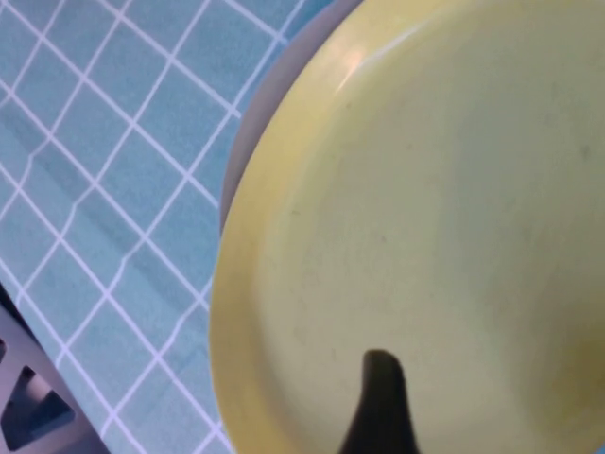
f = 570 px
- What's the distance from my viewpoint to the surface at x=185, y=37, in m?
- about 0.300 m
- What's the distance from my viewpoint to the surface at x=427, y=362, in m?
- about 0.223 m
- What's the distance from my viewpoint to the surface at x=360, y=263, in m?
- about 0.236 m
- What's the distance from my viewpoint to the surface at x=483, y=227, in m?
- about 0.216 m
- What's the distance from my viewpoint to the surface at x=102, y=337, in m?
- about 0.313 m
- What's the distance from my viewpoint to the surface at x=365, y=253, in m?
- about 0.235 m
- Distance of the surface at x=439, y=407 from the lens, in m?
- about 0.219 m
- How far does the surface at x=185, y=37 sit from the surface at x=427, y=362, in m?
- about 0.202 m
